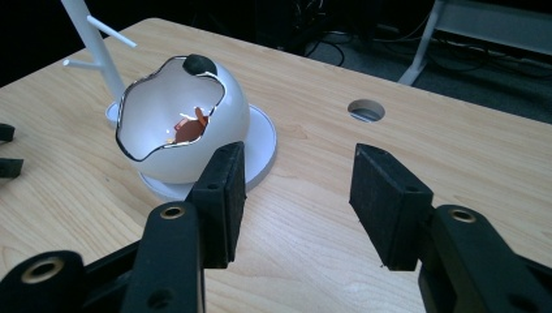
<question>Find a white egg-shaped bowl and give the pixel. It may not be in the frame, in which case answer 'absent'.</question>
<answer>(182, 128)</answer>
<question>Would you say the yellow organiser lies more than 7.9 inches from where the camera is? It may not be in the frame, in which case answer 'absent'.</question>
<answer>absent</answer>
